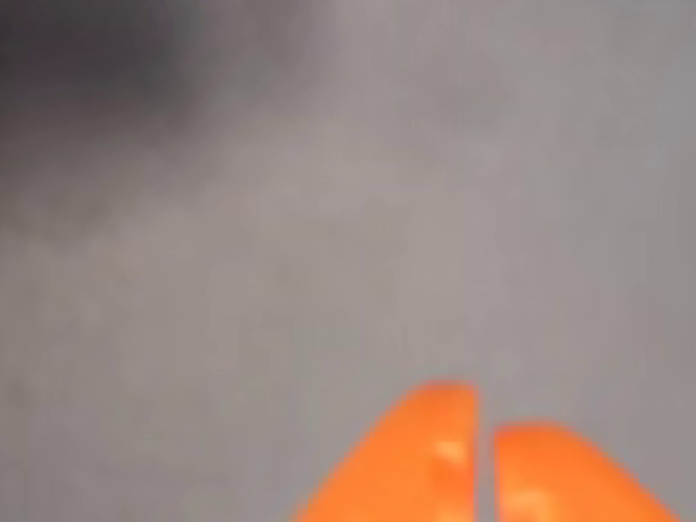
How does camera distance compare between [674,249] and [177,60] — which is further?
[674,249]

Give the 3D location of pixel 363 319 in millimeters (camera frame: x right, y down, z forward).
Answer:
(5, 14, 164)

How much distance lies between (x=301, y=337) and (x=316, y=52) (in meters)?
0.07

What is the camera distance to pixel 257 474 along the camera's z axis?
0.598 feet

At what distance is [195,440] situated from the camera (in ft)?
0.55

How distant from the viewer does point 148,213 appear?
0.13 metres

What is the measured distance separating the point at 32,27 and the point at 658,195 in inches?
6.21

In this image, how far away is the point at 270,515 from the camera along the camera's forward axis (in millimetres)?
194

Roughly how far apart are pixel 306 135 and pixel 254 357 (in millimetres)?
57

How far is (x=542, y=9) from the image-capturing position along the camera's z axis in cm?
12.9

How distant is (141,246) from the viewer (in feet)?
0.44

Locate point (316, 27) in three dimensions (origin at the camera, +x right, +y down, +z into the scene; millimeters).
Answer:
(-6, -44, 118)

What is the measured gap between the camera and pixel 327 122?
0.13 metres

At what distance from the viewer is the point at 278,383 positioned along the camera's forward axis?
6.57 inches

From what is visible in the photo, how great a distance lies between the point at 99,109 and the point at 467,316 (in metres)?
0.10

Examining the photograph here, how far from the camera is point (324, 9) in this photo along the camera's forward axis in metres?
0.12

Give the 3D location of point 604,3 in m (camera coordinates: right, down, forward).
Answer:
(0.059, -0.059, 0.133)

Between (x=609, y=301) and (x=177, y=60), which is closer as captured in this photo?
(x=177, y=60)

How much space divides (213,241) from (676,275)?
147 mm

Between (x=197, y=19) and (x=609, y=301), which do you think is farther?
(x=609, y=301)

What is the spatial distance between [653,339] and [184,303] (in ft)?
0.51
